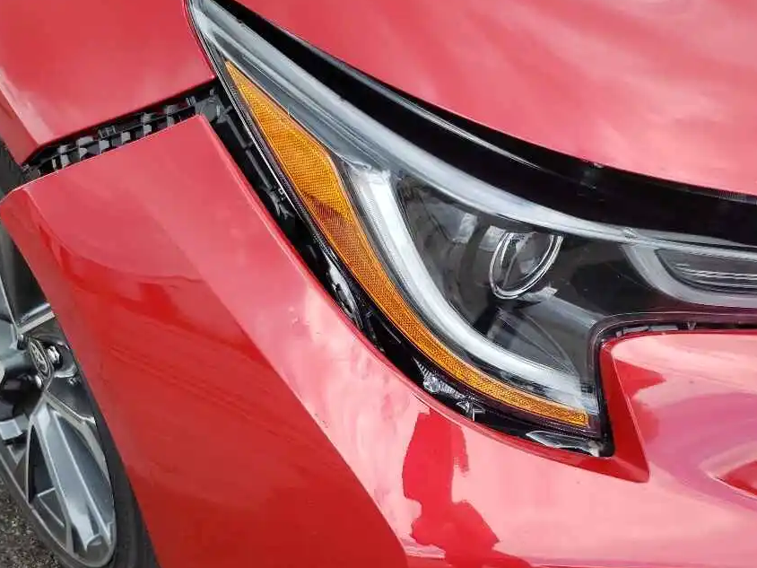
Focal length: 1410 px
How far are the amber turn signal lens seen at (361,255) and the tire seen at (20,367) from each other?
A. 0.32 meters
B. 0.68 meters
B.
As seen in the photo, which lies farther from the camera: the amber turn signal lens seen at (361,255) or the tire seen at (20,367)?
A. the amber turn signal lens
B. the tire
B.
